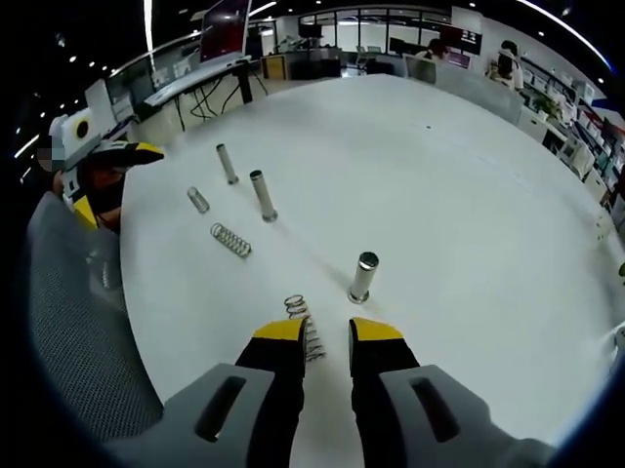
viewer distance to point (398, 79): 30 in
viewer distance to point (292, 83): 130 in
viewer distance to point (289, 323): 4 in
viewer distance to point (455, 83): 27 in
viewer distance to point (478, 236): 7 in
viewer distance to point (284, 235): 8 in
